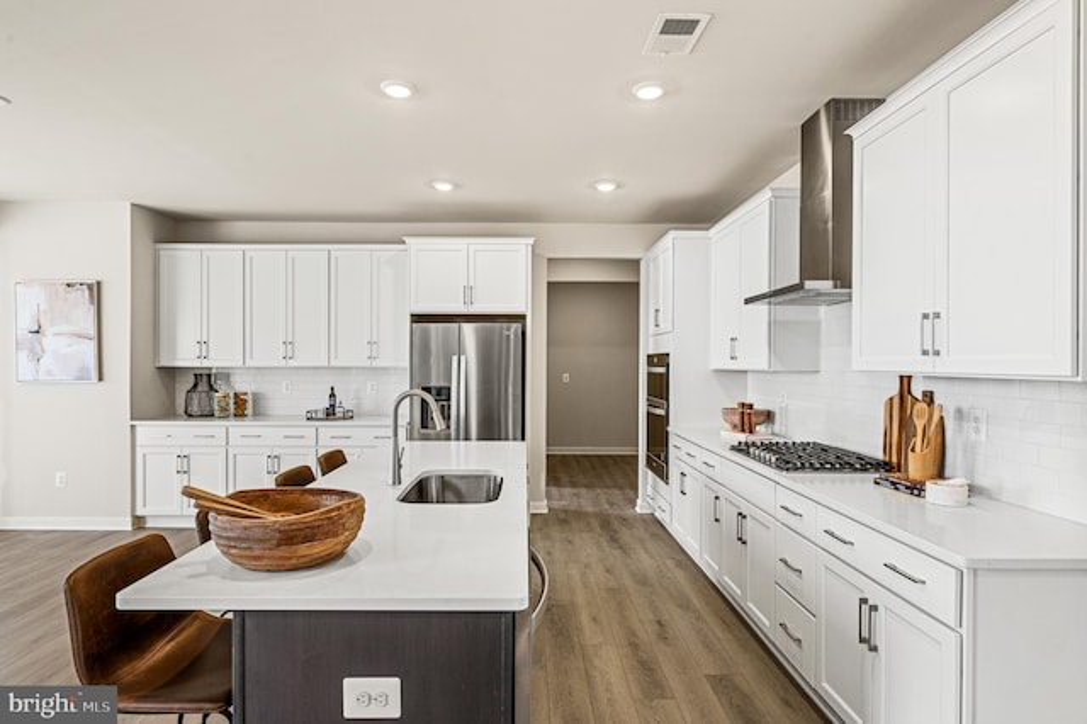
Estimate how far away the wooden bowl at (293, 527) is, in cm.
142.5
